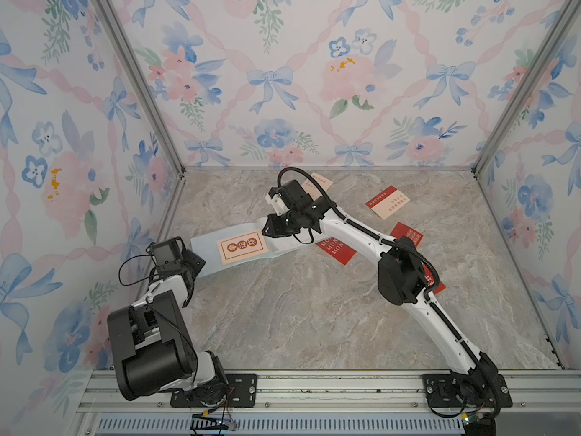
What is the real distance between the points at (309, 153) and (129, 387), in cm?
93.4
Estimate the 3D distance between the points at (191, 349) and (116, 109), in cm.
72.3
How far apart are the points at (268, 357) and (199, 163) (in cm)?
79.0
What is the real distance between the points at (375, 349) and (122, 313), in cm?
61.7
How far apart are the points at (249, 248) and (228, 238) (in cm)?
7.5
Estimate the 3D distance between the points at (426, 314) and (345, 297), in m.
0.29
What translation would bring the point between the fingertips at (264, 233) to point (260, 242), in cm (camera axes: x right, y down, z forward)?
-1.5, 3.2, 2.9
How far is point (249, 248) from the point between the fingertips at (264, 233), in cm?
6.9
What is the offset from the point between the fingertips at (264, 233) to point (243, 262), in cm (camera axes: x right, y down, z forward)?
-6.2, 8.8, -1.3
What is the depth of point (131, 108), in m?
0.96
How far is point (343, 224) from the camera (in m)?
0.71
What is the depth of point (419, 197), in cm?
114.6
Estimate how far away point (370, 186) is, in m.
1.18
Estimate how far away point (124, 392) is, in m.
0.42
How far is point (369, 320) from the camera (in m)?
0.87
